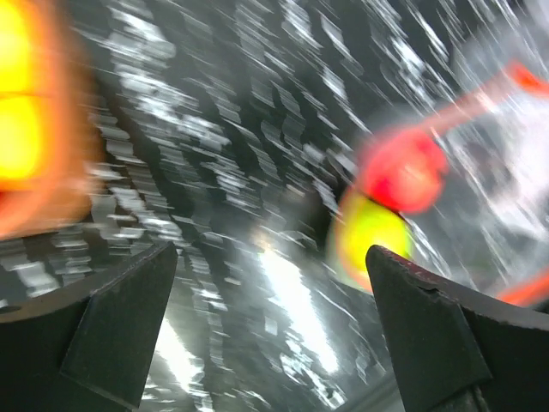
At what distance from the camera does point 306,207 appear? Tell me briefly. From the lens, point 306,207 is about 0.43 m away.
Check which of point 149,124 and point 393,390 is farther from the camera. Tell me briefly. Of point 149,124 and point 393,390, the one sitting further away is point 149,124.
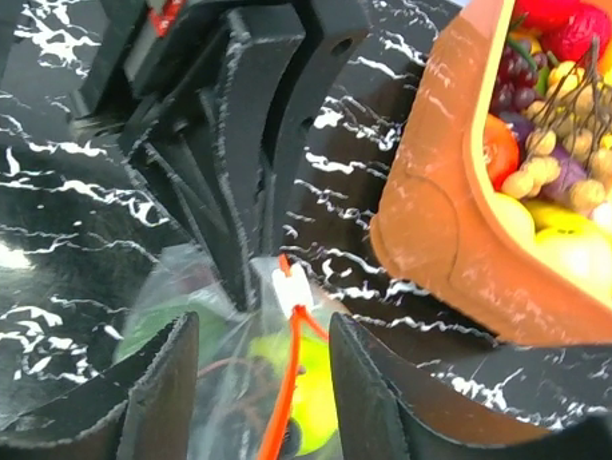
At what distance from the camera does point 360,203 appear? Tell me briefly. From the lens, point 360,203 is about 0.53 m away.
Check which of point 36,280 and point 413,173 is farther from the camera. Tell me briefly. Of point 36,280 and point 413,173, the one sitting further away is point 413,173.
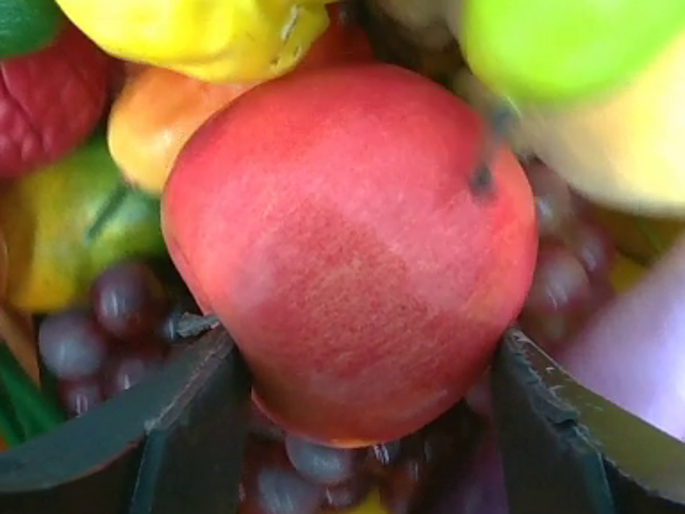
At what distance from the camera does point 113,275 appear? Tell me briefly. From the lens, point 113,275 is about 0.19 m away.
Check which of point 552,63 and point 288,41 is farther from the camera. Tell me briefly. Of point 552,63 and point 288,41, the one sitting further away is point 288,41.
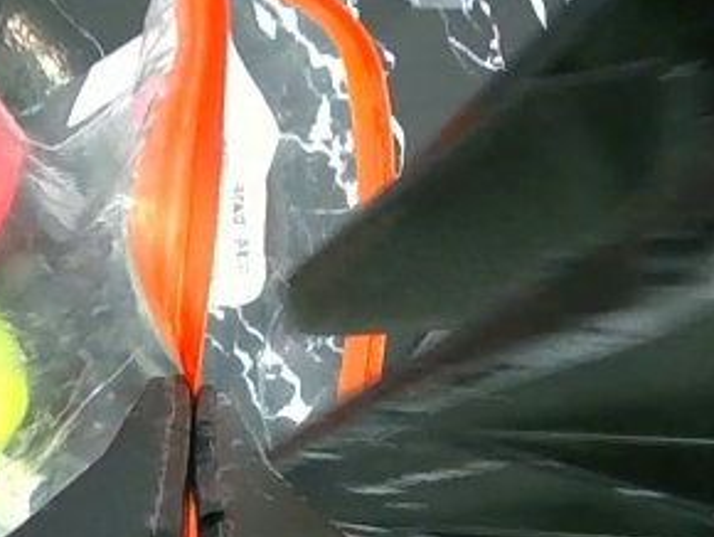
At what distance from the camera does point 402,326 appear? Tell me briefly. From the lens, point 402,326 is about 0.19 m away.
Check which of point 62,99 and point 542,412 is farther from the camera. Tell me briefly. Of point 62,99 and point 542,412, the one sitting further away is point 62,99.
